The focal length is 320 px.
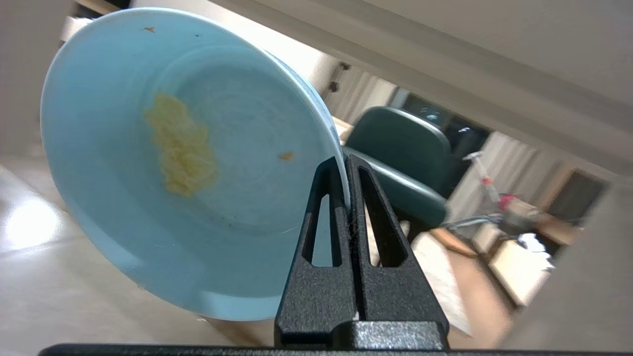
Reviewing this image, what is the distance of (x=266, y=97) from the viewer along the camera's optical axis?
14.6 centimetres

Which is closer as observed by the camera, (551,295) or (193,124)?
(193,124)

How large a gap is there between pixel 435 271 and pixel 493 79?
2079 mm

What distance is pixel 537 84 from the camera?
39.2cm

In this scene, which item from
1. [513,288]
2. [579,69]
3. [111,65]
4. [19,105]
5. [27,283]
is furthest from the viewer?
[513,288]

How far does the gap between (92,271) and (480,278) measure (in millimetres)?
2772

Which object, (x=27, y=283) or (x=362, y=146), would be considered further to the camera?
(x=362, y=146)

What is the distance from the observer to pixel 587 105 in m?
0.380

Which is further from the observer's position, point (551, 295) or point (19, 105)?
point (19, 105)

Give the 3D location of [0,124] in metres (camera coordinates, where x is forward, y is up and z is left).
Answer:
(0.967, 0.176, 0.976)

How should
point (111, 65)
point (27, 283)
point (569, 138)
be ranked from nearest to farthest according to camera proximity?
point (111, 65) → point (569, 138) → point (27, 283)

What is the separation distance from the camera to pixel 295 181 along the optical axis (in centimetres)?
16.9

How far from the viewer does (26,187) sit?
106.6cm

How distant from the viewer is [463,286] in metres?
2.321

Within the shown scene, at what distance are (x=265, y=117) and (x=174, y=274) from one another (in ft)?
0.304

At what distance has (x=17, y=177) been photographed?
3.569ft

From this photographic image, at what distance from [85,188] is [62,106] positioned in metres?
0.039

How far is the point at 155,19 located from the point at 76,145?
2.78 inches

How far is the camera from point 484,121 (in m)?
0.585

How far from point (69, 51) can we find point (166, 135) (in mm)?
57

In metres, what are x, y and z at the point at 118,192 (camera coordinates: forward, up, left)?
(0.158, -0.006, 0.099)

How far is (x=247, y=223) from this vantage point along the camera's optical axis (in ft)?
0.606

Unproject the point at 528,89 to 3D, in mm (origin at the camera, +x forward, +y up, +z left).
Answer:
(420, 123, -283)
